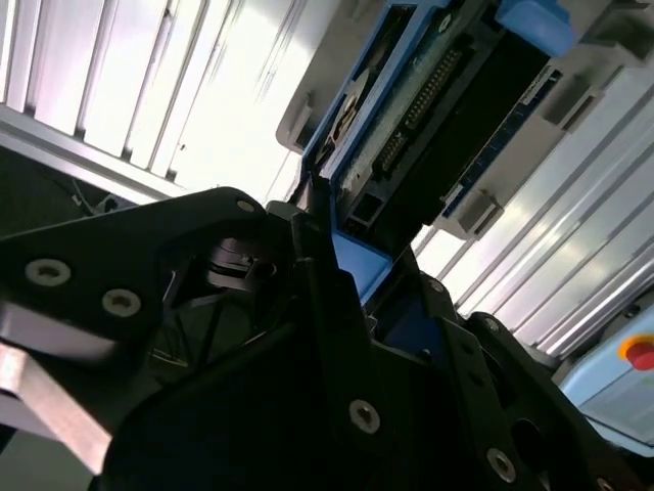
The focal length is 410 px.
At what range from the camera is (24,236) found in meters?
0.068

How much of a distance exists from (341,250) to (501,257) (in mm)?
336

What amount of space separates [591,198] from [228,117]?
33.7 centimetres

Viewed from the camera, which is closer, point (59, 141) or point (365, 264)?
point (365, 264)

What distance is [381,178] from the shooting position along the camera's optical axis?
0.388 ft

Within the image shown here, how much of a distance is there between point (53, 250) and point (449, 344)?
82 mm

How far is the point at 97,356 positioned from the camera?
6.1 centimetres

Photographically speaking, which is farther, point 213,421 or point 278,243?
point 278,243

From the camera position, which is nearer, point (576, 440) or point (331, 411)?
point (331, 411)

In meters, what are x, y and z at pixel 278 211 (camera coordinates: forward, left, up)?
(0.119, 0.014, 0.009)

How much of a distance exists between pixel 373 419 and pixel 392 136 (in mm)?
80

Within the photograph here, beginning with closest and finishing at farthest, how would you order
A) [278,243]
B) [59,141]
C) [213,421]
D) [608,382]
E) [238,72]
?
[213,421], [278,243], [238,72], [59,141], [608,382]

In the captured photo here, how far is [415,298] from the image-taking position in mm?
121

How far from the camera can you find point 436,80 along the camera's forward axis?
0.107 m

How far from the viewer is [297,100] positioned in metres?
0.324

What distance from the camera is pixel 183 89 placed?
1.061ft

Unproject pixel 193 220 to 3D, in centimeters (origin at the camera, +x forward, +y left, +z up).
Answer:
(9.3, 3.0, 0.5)

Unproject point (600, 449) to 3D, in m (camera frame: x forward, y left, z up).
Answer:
(0.086, -0.059, -0.044)

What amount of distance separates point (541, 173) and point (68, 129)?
0.411m

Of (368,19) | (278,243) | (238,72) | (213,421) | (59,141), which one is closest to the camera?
(213,421)

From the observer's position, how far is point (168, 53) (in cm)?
31.0

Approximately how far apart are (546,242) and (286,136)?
0.274m

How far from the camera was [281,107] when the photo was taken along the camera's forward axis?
33.1 centimetres
